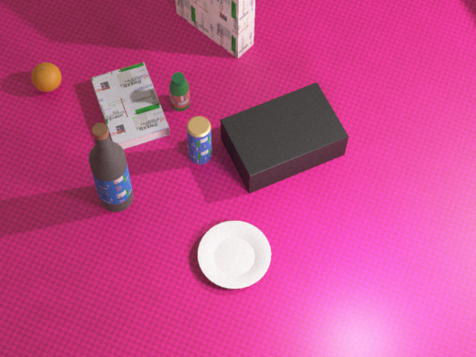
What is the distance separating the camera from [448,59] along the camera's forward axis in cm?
227.9

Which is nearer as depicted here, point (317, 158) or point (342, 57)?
point (317, 158)

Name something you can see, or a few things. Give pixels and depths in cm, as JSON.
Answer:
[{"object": "can", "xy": [199, 140], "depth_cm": 203.6}, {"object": "bottle", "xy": [110, 171], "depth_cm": 191.7}]

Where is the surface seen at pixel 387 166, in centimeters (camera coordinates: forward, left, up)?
(214.3, -34.2, 2.8)

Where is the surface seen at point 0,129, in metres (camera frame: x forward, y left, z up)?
(2.178, 0.552, 0.113)

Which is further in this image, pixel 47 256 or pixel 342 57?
pixel 342 57

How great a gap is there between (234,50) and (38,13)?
50.5cm

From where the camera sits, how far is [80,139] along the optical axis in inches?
85.36

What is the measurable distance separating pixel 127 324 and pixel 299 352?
1.192 feet

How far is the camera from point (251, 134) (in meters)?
2.077

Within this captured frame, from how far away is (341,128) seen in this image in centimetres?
208.6

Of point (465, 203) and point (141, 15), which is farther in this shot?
point (141, 15)

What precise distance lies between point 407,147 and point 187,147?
0.510 meters

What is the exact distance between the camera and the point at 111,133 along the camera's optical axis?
213.9 centimetres

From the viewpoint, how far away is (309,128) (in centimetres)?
208.6

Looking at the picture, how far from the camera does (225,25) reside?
219.8 centimetres

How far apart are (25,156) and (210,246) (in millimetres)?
482

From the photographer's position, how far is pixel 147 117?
215.9 cm
